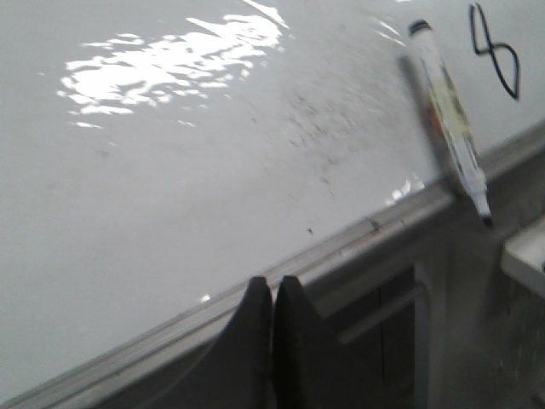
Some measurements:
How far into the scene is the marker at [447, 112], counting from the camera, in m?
The depth is 0.28 m.

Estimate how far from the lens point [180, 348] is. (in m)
The depth is 0.21 m.

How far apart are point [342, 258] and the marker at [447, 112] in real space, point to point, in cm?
They're about 12 cm apart.

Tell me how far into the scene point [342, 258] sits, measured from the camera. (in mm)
The depth is 246 mm.

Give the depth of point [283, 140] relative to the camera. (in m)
Close to 0.26 m.

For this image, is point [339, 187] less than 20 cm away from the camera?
No

